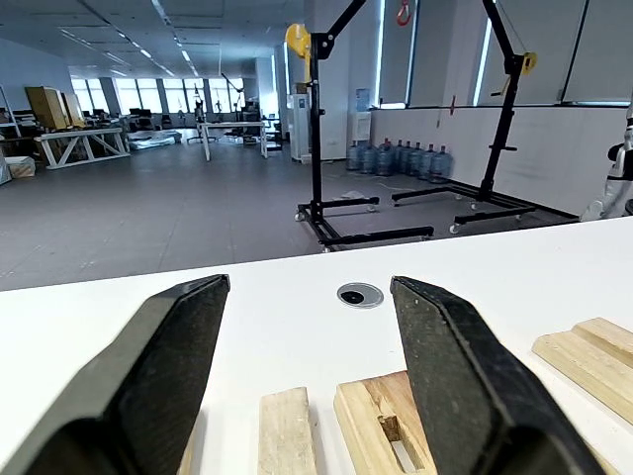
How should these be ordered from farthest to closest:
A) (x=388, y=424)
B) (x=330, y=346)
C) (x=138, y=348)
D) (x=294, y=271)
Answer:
(x=294, y=271), (x=330, y=346), (x=388, y=424), (x=138, y=348)

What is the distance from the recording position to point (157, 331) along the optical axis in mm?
63

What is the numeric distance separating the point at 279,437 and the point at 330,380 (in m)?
0.081

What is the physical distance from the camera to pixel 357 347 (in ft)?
1.006

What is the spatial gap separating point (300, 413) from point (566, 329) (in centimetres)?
30.2

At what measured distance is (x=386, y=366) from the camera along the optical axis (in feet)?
0.930

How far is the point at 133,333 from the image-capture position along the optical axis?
0.204 feet

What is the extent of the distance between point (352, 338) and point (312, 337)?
0.043 metres

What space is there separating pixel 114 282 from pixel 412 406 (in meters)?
0.426

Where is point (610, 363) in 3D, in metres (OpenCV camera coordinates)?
(0.253, 0.091, 0.256)

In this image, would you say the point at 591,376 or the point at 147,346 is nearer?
the point at 147,346

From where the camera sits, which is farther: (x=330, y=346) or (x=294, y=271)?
(x=294, y=271)

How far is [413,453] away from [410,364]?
0.463 ft

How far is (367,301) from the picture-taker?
14.79 inches

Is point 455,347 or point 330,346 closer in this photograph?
point 455,347

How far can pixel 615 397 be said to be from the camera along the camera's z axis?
0.229 metres

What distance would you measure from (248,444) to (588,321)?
35.0 cm

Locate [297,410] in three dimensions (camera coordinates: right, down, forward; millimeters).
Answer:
(-14, 108, 215)

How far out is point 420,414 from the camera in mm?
77

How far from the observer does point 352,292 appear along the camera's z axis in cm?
39.5

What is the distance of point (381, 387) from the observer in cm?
22.4

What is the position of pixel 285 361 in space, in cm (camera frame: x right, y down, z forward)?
(-3.1, 10.1, 29.2)

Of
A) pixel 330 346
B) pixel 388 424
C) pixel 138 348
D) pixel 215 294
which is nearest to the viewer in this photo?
pixel 138 348
